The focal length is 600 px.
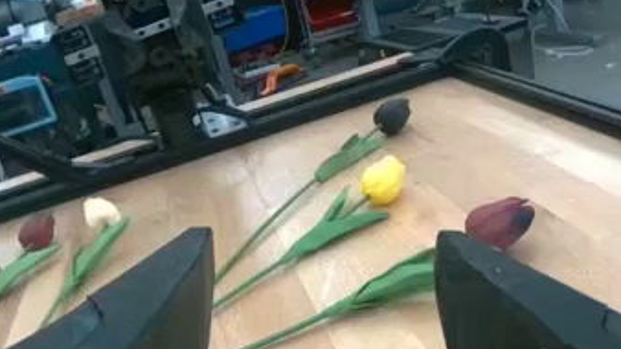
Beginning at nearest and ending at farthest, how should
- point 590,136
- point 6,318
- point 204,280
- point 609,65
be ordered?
point 204,280
point 6,318
point 590,136
point 609,65

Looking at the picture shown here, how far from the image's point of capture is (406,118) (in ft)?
2.157

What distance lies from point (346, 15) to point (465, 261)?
432.5 cm

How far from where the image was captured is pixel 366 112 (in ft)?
2.448

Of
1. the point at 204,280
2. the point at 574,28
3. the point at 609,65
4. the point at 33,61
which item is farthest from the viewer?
the point at 574,28

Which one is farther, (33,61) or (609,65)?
(609,65)

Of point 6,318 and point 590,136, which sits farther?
point 590,136

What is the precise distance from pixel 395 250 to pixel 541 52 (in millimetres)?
3405

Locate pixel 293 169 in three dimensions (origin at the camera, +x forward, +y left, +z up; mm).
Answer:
(639, 20, 5)

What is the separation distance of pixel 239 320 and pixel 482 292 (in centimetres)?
34.9

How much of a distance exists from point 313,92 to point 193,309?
755mm

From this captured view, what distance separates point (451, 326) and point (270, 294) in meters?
0.347

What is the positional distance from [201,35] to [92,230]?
0.236 m

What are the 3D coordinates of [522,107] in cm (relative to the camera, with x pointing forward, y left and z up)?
(64.0, -22.3, 7.2)

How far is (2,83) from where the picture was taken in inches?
96.99

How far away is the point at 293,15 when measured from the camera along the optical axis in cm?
440.0

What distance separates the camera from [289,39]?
440.2 cm

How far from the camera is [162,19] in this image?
1.857ft

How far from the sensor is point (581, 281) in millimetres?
374

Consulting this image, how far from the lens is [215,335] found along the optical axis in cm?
41.0

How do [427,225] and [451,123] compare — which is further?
[451,123]

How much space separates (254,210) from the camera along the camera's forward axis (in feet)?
1.875

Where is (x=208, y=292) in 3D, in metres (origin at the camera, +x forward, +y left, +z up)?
(0.097, 0.017, -0.019)
